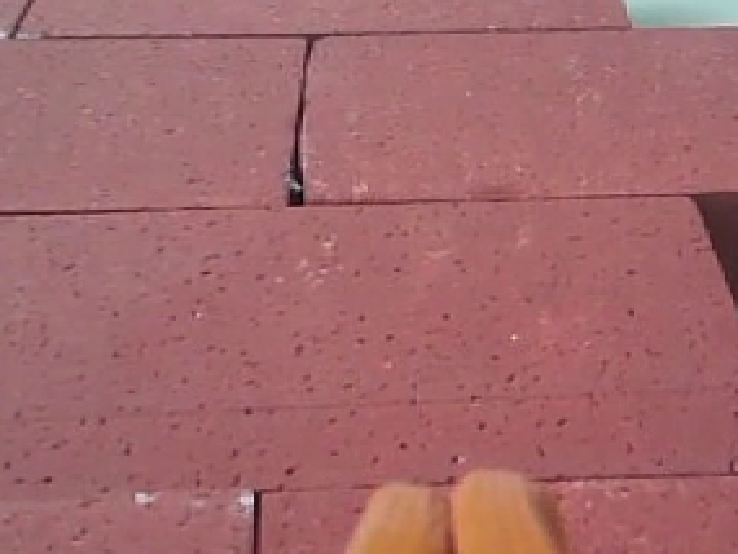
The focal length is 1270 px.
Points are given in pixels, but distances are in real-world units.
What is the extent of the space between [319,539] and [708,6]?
415 millimetres

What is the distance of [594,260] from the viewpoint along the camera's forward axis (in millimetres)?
365

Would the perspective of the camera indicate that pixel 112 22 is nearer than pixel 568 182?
No

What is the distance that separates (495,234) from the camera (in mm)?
377

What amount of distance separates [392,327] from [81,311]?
0.274 ft

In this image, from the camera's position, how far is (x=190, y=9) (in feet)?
1.66

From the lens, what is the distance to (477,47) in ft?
1.55

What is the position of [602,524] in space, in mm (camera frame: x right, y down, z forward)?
(52, 55, 283)

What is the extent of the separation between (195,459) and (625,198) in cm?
16.1

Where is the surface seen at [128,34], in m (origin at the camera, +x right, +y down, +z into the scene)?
(-0.091, -0.092, 0.491)

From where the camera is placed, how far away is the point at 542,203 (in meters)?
0.39

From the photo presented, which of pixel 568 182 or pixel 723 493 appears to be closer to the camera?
pixel 723 493

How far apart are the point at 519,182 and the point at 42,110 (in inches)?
6.55

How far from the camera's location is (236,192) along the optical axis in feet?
1.31

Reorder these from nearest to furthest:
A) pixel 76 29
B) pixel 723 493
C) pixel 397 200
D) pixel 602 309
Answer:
pixel 723 493, pixel 602 309, pixel 397 200, pixel 76 29

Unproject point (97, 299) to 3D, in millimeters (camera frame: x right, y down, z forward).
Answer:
(-74, 6, 355)

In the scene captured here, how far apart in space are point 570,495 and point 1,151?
0.753ft

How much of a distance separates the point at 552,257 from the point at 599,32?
0.487ft

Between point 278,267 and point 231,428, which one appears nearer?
point 231,428

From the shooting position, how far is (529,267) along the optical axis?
0.36 metres

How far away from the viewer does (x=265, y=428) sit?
31.5cm

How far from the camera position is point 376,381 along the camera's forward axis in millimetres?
326

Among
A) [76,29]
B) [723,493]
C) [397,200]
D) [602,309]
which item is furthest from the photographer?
[76,29]
